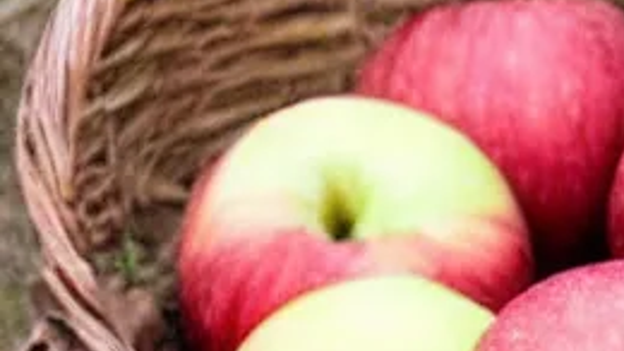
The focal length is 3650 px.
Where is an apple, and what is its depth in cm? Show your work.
Pixel: (342, 215)
Endpoints: (178, 246), (507, 186)
Apparent span = √((507 - 178)² + (246 - 186)²) = 334 px
Physical span ≈ 7.4 cm
Distance from the camera = focal length · physical span / apparent span = 3650 · 7.4 / 334 = 80.9 cm
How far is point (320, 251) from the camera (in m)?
0.794
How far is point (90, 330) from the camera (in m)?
0.717
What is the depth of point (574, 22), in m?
0.855
